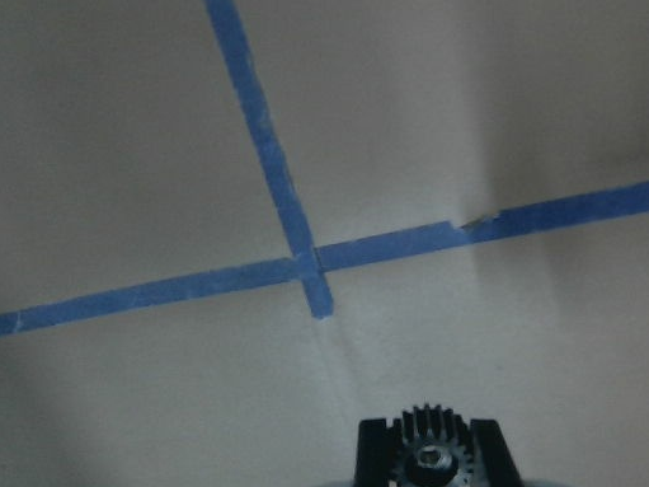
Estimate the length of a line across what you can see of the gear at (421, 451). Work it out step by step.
Actual span ~ 1.8 cm
Edge pixels: (394, 451), (471, 451)
Span in the image = 471 - 394 = 77 px
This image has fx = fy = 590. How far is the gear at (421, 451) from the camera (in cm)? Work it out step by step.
Distance = focal length * actual span / span in the image = 590 * 1.8 / 77 = 13.8 cm
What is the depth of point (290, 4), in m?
0.176
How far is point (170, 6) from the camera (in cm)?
18.4
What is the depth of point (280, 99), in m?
0.187
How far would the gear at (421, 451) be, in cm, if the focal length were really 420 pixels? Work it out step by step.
Distance = focal length * actual span / span in the image = 420 * 1.8 / 77 = 9.8 cm
